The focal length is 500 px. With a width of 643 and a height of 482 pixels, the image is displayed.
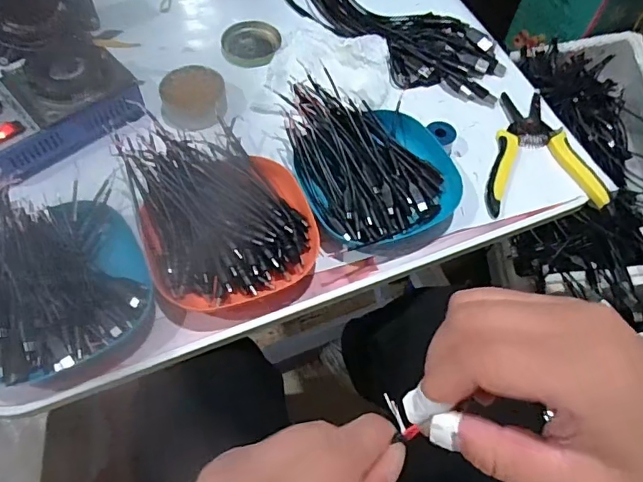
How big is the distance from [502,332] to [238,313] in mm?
262

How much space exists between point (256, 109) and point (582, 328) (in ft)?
1.359

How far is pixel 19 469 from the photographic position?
0.688 m

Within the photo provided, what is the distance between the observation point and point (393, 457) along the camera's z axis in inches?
7.95

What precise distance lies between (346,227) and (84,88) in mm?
280

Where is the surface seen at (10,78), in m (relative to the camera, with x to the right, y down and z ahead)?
(-0.293, -0.153, 0.475)

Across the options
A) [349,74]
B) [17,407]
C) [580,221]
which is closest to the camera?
[17,407]

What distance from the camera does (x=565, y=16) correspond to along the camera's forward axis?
864 millimetres

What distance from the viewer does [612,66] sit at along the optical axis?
0.808 meters

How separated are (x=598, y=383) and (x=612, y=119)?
2.385 ft

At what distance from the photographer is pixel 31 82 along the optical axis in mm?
467

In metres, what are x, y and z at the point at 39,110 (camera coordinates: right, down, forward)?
(-0.255, -0.118, 0.456)

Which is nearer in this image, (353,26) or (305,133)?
(305,133)

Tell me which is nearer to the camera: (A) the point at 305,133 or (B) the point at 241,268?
(B) the point at 241,268

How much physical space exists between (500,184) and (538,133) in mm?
88

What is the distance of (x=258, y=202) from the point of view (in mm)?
425

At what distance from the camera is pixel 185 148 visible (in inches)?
17.19

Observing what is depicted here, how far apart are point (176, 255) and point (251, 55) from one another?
0.272 metres

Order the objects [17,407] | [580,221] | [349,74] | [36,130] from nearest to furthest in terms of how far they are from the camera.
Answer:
[17,407] → [36,130] → [349,74] → [580,221]

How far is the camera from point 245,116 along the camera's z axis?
0.519 meters

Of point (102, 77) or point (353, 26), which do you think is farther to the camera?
point (353, 26)

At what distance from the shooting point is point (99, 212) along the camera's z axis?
423mm

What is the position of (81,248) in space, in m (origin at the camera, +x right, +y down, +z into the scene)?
(-0.195, 0.006, 0.410)
